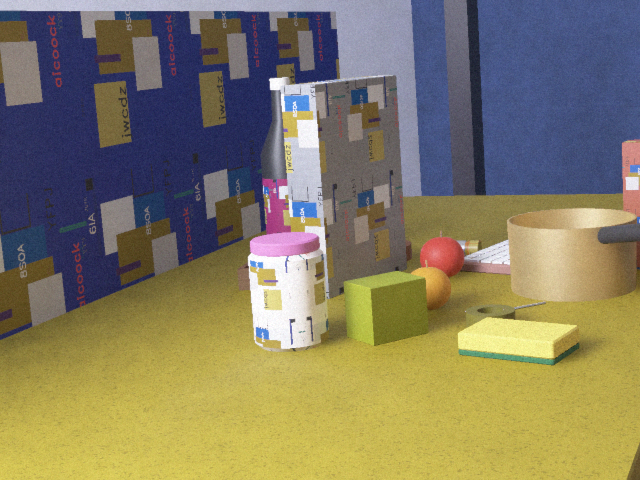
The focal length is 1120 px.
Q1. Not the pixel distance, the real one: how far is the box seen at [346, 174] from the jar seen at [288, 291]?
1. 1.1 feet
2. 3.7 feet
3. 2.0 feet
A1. 1

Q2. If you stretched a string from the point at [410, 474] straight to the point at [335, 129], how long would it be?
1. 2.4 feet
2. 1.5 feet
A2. 1

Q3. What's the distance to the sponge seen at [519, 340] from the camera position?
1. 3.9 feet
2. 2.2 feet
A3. 1

